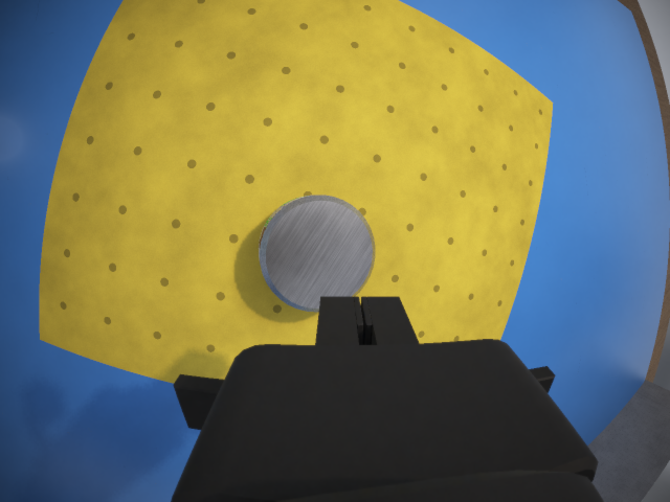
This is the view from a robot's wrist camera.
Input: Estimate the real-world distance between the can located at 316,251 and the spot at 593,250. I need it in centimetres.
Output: My estimate is 43.0 cm.
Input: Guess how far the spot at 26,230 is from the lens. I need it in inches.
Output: That's 7.2 in.
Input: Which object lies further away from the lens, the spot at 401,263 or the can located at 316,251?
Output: That would be the spot at 401,263.
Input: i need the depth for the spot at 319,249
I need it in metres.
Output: It's roughly 0.219 m from the lens.
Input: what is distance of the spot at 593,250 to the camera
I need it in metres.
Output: Estimated at 0.368 m.
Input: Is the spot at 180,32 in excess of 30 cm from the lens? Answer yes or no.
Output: No.
